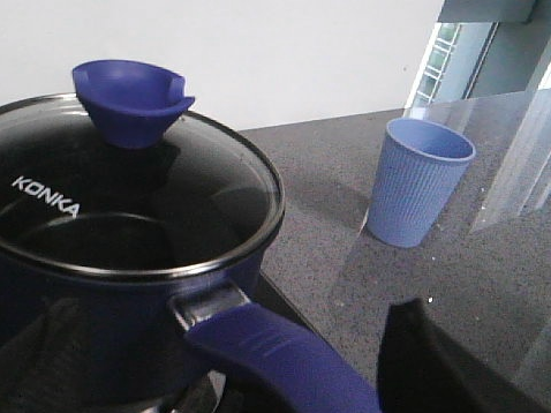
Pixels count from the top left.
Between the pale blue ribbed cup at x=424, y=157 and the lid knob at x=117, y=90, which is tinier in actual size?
The lid knob
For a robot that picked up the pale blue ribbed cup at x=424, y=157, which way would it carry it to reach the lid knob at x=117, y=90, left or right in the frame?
Left
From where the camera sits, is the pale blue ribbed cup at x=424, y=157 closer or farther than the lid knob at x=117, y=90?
Farther
